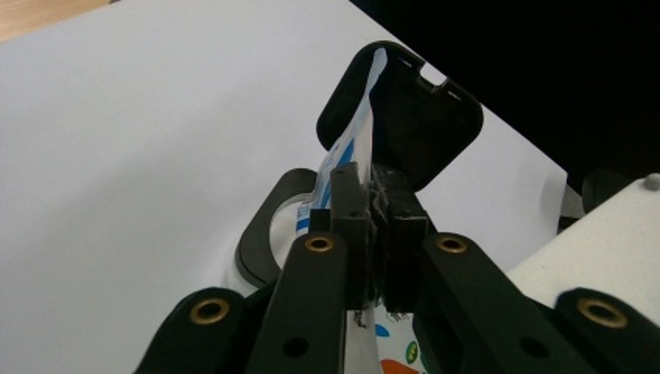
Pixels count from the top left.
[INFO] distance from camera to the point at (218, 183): 0.268 m.
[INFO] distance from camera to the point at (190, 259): 0.233 m.
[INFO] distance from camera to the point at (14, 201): 0.211 m.
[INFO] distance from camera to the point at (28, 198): 0.215 m.
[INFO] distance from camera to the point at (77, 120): 0.250 m.
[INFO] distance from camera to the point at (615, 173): 0.384 m.
